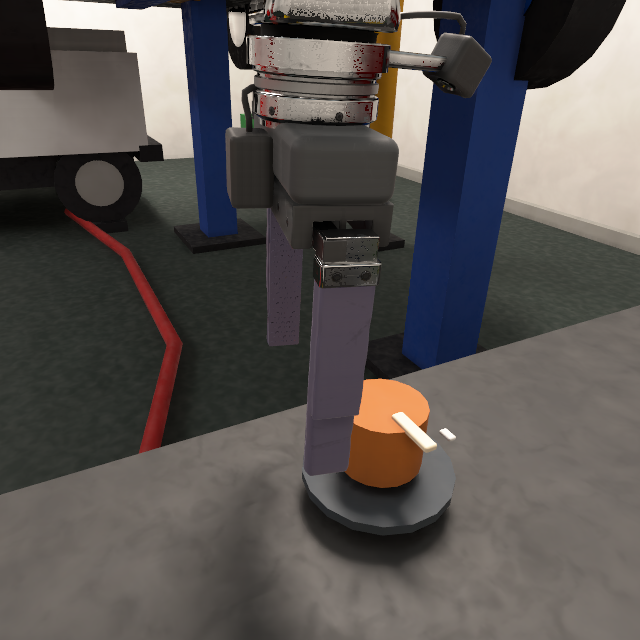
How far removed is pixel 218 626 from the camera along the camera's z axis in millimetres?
310

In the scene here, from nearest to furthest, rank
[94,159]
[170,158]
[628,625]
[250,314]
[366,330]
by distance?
[366,330] < [628,625] < [250,314] < [94,159] < [170,158]

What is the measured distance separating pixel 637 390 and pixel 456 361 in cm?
19.2

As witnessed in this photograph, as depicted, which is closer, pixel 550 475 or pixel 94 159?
pixel 550 475

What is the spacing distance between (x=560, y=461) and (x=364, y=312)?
0.318 metres

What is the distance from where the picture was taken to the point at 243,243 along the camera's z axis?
3613 mm

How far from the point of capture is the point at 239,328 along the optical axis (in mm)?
2537

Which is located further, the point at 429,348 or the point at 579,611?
the point at 429,348

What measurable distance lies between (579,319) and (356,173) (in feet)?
9.410

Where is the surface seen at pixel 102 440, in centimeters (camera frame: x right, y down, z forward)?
(-76.5, 42.4, 177.8)

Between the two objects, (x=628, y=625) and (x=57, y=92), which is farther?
(x=57, y=92)

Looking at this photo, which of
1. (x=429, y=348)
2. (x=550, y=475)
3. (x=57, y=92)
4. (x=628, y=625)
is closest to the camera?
(x=628, y=625)

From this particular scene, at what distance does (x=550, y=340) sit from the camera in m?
0.644

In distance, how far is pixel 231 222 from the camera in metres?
3.674

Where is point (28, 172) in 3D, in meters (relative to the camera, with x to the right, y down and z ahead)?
(-2.030, -1.027, 3.520)

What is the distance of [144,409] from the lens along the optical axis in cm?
193.9

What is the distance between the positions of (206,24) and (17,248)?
195.2 centimetres

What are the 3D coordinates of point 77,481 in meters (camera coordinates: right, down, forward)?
(-0.198, 0.132, 0.412)

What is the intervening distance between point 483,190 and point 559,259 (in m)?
2.099

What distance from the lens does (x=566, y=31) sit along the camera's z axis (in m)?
1.483

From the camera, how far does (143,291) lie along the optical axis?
2697mm

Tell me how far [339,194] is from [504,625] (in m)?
0.284

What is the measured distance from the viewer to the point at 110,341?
2390mm
